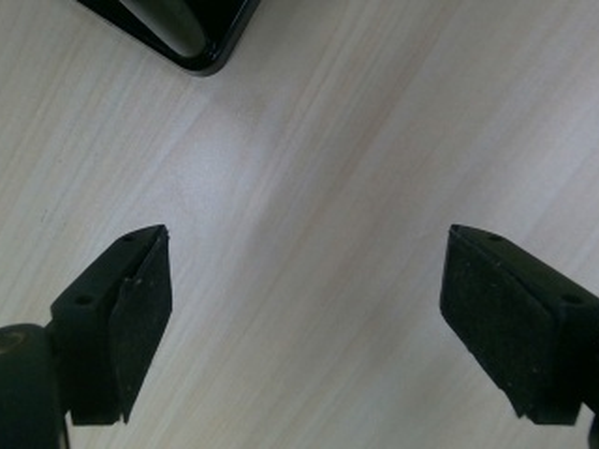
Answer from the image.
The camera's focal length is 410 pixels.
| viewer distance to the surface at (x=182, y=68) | 16 cm |
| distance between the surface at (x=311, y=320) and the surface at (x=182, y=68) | 13 cm |
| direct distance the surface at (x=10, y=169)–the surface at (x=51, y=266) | 5 cm |
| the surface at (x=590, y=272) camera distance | 19 cm |
